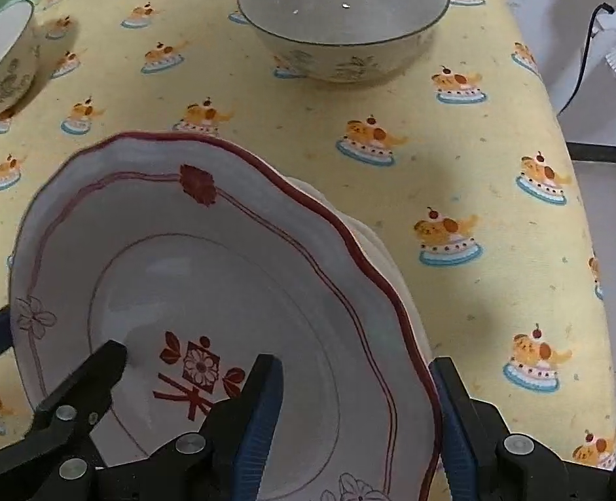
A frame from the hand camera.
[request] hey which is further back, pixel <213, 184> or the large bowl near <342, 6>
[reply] The large bowl near <342, 6>
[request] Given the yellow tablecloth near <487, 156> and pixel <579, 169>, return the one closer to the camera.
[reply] The yellow tablecloth near <487, 156>
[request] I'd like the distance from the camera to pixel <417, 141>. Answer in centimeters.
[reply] 24.1 centimeters
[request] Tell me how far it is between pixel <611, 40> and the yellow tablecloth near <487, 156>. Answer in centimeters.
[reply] 38.8 centimeters
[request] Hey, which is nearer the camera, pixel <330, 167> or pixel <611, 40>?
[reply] Pixel <330, 167>
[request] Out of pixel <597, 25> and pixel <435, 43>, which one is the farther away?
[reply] Pixel <597, 25>
